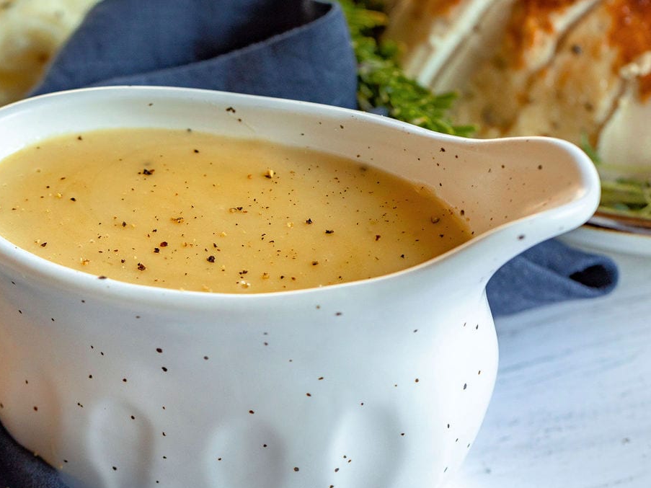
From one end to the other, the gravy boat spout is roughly 0.05 m.
